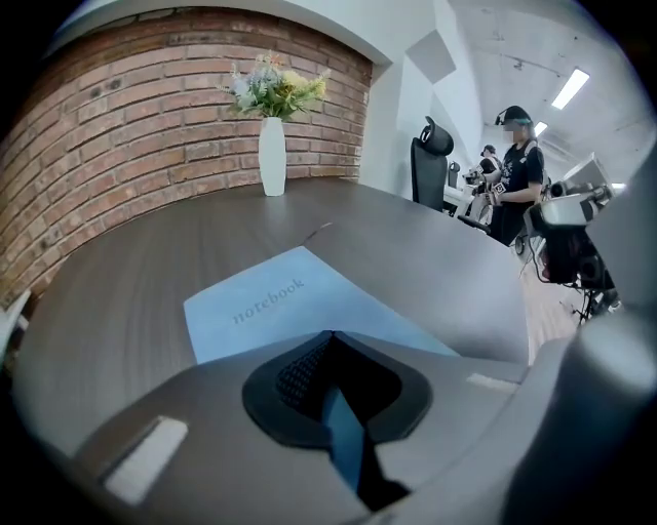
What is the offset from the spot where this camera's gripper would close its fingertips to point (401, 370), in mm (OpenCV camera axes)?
(24, -4, -52)

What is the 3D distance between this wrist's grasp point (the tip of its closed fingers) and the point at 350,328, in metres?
0.015

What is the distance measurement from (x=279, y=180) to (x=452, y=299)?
1.523 feet

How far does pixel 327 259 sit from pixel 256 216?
0.642 ft

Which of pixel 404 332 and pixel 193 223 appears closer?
pixel 404 332

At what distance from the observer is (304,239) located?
237 mm

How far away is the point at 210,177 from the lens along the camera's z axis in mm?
411

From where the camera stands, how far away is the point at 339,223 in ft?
0.967

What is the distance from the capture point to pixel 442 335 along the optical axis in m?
0.120

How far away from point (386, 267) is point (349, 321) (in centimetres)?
10.3

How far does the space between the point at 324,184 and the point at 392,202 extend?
0.275 m

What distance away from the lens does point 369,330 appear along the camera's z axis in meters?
0.121

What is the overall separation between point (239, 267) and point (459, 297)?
0.276 m

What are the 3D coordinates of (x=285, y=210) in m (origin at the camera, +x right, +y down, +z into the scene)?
(-0.098, -0.109, 0.325)

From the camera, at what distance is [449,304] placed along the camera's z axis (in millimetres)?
151

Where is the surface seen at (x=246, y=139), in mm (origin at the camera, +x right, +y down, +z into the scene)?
(-290, -420, 421)

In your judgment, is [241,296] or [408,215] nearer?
[241,296]

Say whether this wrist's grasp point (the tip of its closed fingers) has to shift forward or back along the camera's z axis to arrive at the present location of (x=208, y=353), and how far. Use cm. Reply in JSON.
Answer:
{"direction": "back", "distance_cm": 2.1}

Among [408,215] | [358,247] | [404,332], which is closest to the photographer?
[404,332]

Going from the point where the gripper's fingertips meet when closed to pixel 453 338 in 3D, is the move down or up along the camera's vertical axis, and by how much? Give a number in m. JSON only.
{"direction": "down", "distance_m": 0.023}

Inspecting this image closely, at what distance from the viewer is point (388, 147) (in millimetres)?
659

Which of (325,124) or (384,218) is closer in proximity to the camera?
(384,218)

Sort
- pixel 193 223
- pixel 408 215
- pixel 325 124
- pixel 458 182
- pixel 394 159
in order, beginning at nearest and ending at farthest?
pixel 193 223
pixel 408 215
pixel 325 124
pixel 394 159
pixel 458 182

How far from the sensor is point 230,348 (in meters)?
0.096

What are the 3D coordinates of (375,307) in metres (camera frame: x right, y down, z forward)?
(0.042, 0.044, 0.140)

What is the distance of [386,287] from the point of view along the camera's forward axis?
0.552 ft

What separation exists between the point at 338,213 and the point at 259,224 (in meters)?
0.166
